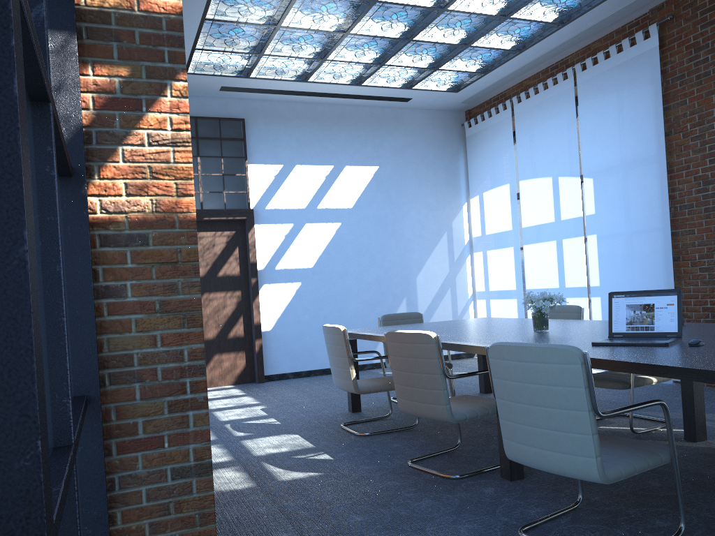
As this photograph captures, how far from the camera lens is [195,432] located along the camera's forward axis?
2.47 meters

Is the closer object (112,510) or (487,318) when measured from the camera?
(112,510)

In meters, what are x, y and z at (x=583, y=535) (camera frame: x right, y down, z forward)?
(1.04, 1.12, 2.85)

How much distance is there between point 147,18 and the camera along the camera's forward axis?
7.98 ft

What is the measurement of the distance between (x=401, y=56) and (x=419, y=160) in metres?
2.38

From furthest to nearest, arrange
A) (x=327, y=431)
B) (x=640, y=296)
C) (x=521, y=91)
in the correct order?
(x=521, y=91), (x=327, y=431), (x=640, y=296)

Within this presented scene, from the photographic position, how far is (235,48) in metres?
6.98

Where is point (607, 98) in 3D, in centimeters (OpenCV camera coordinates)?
(289, -225, 713)

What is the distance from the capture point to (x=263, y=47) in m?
6.99

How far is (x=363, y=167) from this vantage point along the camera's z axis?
9.36 m

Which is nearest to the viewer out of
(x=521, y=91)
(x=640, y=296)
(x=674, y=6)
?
(x=640, y=296)

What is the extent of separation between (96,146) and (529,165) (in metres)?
7.12

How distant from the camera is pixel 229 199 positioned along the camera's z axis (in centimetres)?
855

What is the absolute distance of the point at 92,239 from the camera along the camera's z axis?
2341 mm

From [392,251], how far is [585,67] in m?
3.66

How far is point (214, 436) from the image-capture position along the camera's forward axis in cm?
543

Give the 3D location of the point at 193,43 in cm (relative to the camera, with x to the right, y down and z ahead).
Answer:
(-179, -271, 674)

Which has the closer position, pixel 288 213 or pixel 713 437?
pixel 713 437

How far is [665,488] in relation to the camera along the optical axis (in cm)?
340

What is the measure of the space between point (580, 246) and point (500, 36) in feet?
8.83

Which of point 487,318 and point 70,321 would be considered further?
point 487,318

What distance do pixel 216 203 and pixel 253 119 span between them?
134 cm

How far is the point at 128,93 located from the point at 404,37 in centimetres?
523
